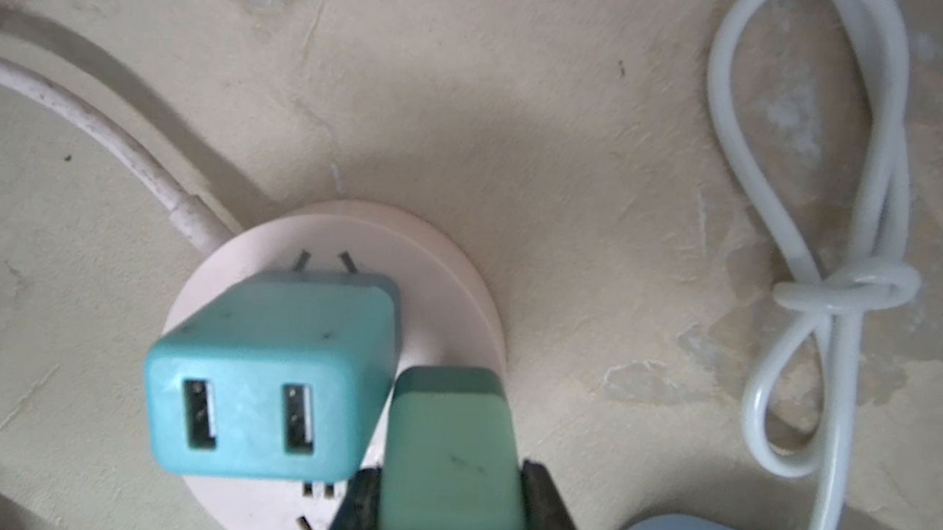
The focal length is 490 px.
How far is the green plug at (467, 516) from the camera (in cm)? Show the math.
Actual span ≈ 2.3 cm
Opposite edges: (378, 516), (524, 516)
Apparent span = 524 − 378 = 146 px
Distance = focal length × actual span / apparent span = 490 × 2.3 / 146 = 7.7 cm
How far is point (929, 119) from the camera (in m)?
0.142
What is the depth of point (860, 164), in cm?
14.4
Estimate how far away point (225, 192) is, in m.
0.159
